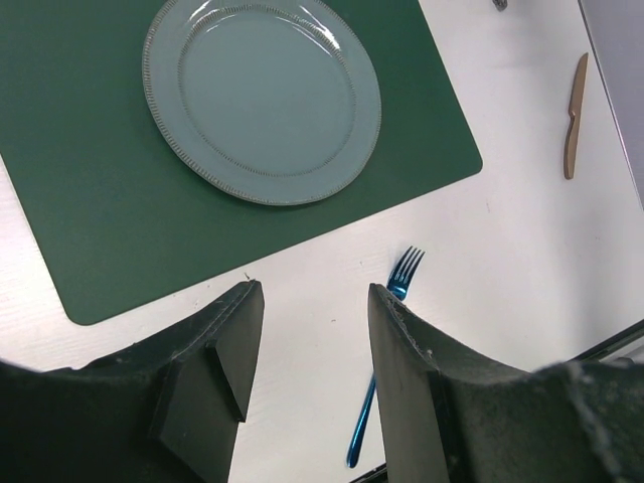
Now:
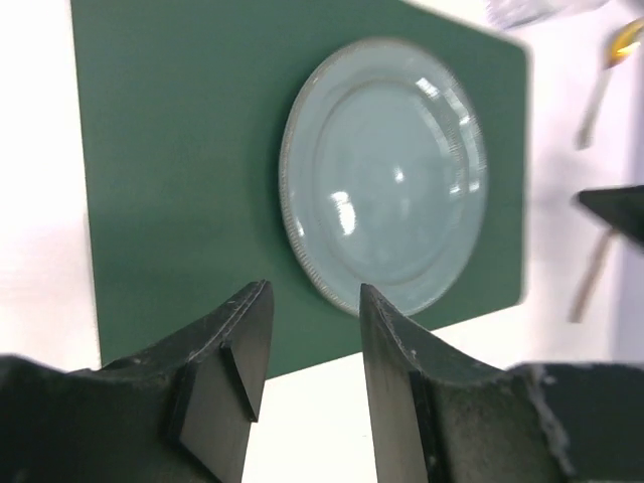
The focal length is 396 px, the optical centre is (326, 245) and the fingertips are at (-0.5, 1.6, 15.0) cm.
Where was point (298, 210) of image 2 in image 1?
[181, 135]
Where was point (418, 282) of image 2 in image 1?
[327, 168]
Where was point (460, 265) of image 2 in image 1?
[373, 142]
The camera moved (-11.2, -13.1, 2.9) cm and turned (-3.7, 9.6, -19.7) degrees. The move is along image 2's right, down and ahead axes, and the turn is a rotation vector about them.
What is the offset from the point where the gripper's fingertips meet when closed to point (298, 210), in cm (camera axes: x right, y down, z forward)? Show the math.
Same point in image 1: (181, 135)
Lens distortion: small
Without the rotation = (181, 135) rotated by (3.7, -9.6, 19.7) degrees = (153, 39)
Disparity in y = 39 - 210 = -171 px
Pixels from centre = 39 - 245 = -206 px
Depth = (focal length * move down - pixels from centre * move ahead) / disparity = (396 * (-13.1) - (-206) * 2.9) / (-171) = (-5187.6 - (-597.4)) / (-171) = -4590.2 / (-171) = 26.8 cm
Right of the camera = (x - centre x) * depth / focal length = (298 - 326) * 26.8 / 396 = -1.9 cm
Down from the camera = (y - centre y) * depth / focal length = (210 - 245) * 26.8 / 396 = -2.4 cm
Offset = (right, down, depth) - fingertips = (-1.9, -2.4, 26.8) - (-0.5, 1.6, 15.0) = (-1.4, -4.0, 11.8) cm
Would closing now pinch that exact spot? no
